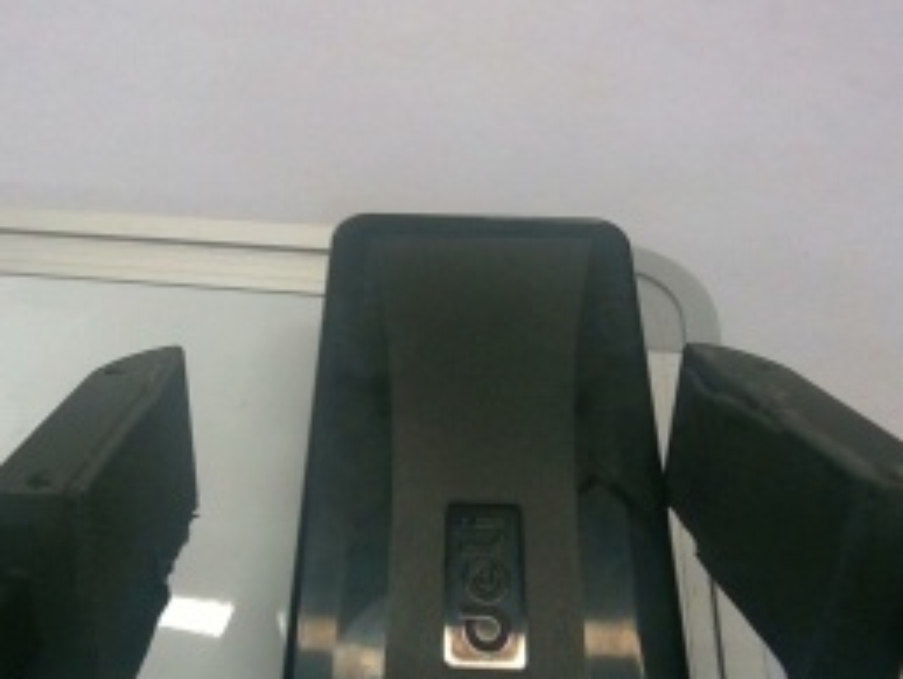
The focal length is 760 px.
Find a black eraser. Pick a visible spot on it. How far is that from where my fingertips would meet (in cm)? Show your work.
Where the fingertips would meet: pixel (436, 450), depth ≈ 11.2 cm
Black eraser: pixel (477, 530), depth ≈ 10.1 cm
Forward = object depth - fingertip depth = 10.1 - 11.2 = -1.1 cm
Right of the fingertips ≈ 0.5 cm
Down from the fingertips ≈ 1.0 cm
Total distance = √(forward² + right² + down²) = √((-1.1)² + 0.5² + 1.0²) = 1.6 cm
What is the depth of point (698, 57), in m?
0.210
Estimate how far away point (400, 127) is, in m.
0.196
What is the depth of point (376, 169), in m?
0.188
